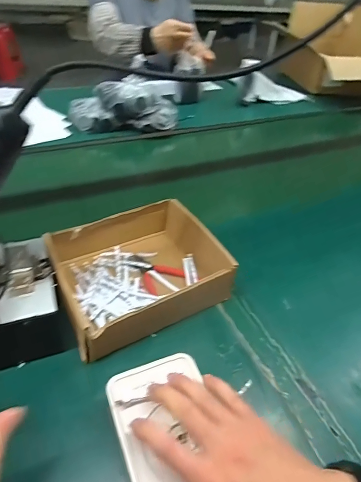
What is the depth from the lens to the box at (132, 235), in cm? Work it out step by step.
Edges: (66, 310), (233, 257)
Physical span across the line of sight ≈ 24.8 cm
Span in the image = √((233 - 66)² + (310 - 257)²) = 175 px
Focal length ≈ 350 px
Distance from the camera = focal length × physical span / span in the image = 350 × 24.8 / 175 = 49.6 cm
